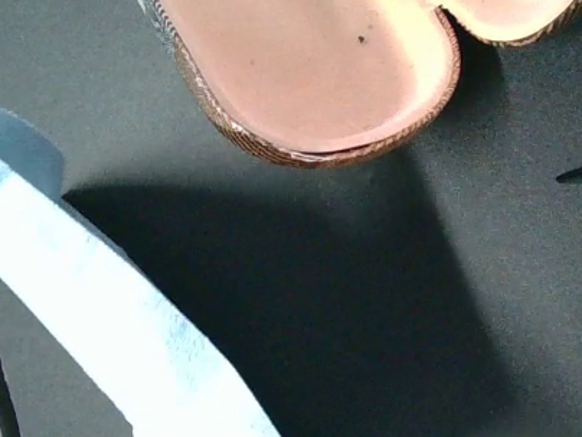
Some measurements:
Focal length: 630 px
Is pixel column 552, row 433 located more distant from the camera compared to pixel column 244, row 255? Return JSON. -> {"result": false}
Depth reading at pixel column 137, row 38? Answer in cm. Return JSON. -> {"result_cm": 20.7}
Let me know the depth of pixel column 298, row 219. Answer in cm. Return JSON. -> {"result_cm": 17.3}
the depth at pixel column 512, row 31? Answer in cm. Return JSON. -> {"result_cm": 12.9}
